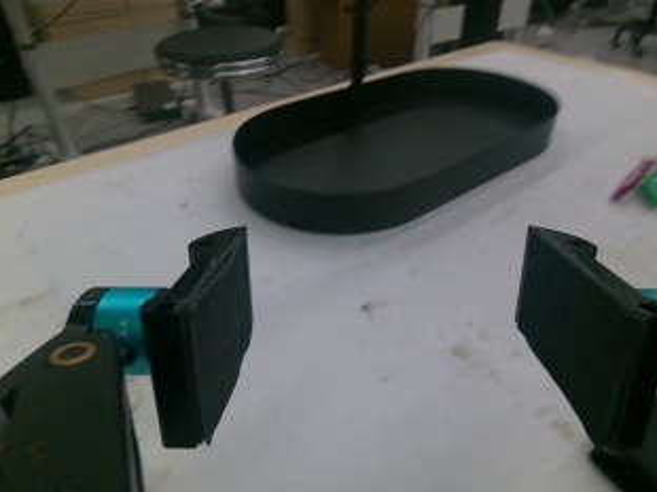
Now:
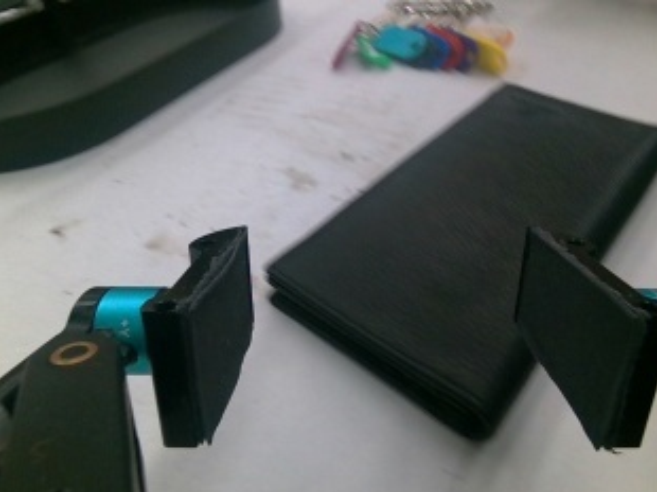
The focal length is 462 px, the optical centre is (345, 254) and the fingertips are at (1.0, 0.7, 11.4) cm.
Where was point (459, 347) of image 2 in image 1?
out of view
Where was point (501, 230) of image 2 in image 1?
out of view
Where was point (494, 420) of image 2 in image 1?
out of view
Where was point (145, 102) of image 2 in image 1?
[437, 197]
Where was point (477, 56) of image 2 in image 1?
out of view
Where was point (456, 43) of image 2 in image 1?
out of view
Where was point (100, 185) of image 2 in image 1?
[399, 270]
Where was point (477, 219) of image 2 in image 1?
out of view
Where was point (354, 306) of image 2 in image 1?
out of view
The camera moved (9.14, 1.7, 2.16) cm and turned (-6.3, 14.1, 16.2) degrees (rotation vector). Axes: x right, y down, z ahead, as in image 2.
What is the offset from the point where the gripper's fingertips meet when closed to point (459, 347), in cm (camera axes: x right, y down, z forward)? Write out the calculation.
Same point in image 1: out of view, so can't triangulate
Depth ≈ 14.2 cm
Right of the camera = (x − centre x) × depth / focal length = (459 − 345) × 14.2 / 462 = 3.5 cm
Down from the camera = (y − centre y) × depth / focal length = (347 − 254) × 14.2 / 462 = 2.9 cm
Offset = (right, down, depth) − fingertips = (3.5, 2.9, 14.2) − (1.0, 0.7, 11.4) = (2.5, 2.2, 2.8) cm
Between the fingers? no
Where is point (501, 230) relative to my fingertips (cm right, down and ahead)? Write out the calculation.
Same point in image 1: out of view, so can't triangulate
Depth ≈ 17.8 cm
Right of the camera = (x − centre x) × depth / focal length = (501 − 345) × 17.8 / 462 = 6.0 cm
Down from the camera = (y − centre y) × depth / focal length = (230 − 254) × 17.8 / 462 = -0.9 cm
Offset = (right, down, depth) − fingertips = (6.0, -0.9, 17.8) − (1.0, 0.7, 11.4) = (5.0, -1.6, 6.4) cm
Between the fingers? no
